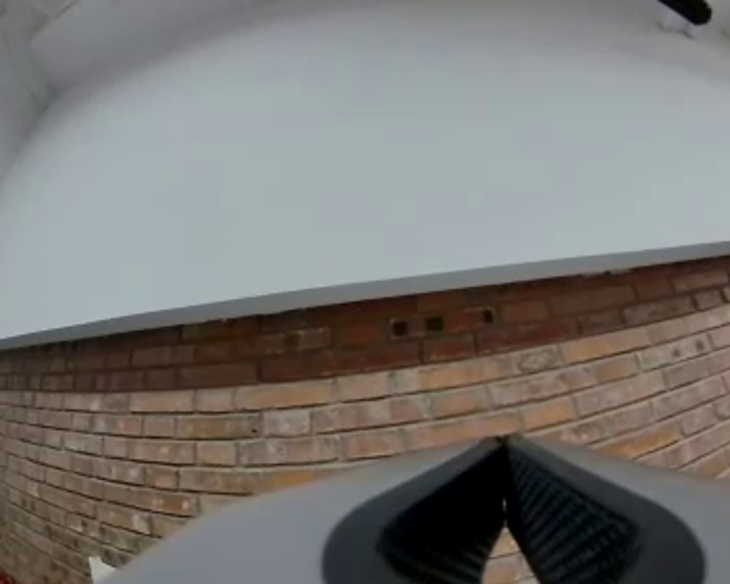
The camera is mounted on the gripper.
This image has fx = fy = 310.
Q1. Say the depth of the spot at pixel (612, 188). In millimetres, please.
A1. It's roughly 525mm from the lens.

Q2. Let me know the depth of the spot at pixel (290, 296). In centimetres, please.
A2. I'd say 62.9cm.

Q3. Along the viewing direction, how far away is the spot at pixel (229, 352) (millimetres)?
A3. Roughly 762mm.

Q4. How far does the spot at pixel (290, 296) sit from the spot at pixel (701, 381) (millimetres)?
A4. Around 937mm.

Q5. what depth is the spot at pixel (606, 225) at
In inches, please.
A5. Looks like 19.6in.

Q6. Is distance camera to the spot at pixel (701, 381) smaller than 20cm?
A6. nope

